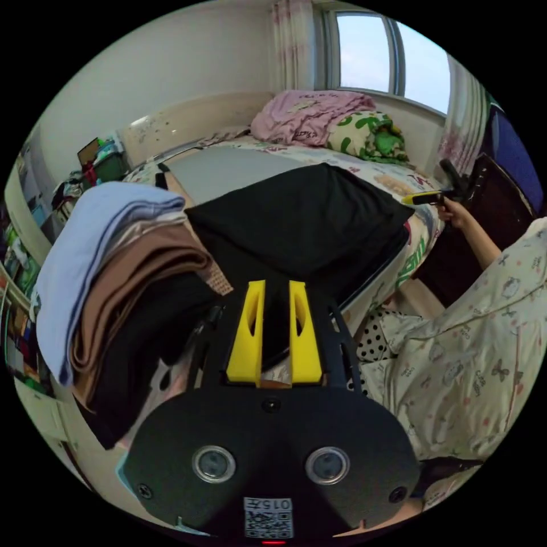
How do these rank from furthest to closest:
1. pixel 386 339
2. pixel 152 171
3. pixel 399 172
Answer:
1. pixel 152 171
2. pixel 399 172
3. pixel 386 339

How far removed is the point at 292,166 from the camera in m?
0.716

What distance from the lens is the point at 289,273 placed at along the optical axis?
308 millimetres

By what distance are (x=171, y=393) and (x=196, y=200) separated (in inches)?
25.74

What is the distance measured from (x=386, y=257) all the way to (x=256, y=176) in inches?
25.15

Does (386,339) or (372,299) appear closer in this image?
(372,299)

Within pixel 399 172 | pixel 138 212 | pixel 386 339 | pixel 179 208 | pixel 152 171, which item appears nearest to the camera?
pixel 138 212

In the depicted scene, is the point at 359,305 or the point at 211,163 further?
the point at 211,163

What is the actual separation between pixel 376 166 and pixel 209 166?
1.167m

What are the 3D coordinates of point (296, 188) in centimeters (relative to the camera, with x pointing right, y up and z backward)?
(7.2, 31.3, -49.6)

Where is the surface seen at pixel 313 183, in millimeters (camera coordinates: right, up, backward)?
(139, 356, -522)

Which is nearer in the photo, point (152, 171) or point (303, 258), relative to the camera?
point (303, 258)

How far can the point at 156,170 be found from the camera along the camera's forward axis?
3.981 feet

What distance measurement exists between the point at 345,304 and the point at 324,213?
0.265 meters

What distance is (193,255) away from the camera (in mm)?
232

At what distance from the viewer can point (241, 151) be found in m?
1.051

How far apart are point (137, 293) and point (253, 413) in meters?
0.202

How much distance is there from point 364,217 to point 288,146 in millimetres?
1207

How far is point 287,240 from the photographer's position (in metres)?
0.356

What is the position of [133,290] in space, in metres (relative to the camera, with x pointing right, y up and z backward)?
(-0.174, -0.013, -0.148)

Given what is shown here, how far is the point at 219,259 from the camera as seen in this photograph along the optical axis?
1.164 ft

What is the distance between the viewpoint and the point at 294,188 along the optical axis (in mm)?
494

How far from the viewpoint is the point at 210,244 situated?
0.386 meters
